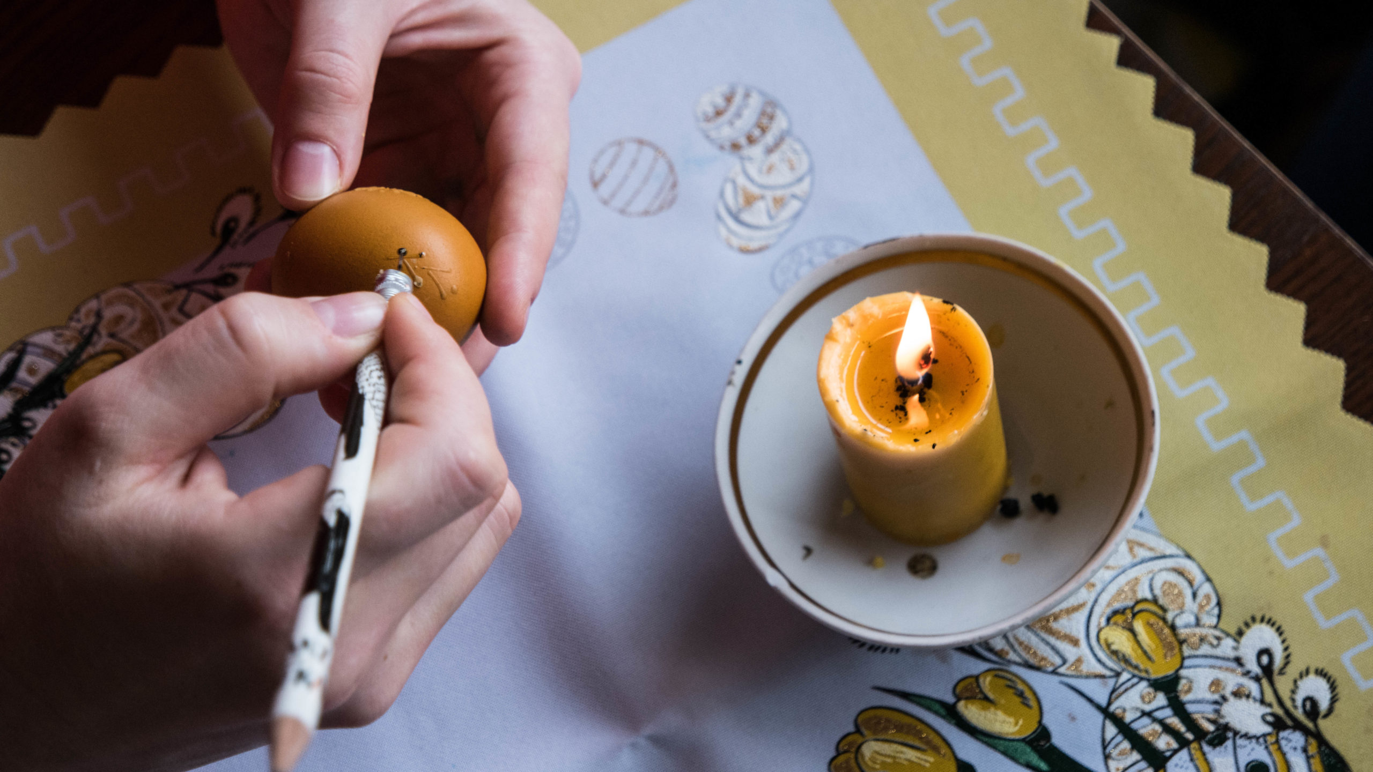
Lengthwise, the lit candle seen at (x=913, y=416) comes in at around 0.068 m.
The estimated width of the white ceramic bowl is 0.126 m.
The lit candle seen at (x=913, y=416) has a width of 0.044 m.
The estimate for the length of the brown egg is 0.053 m.
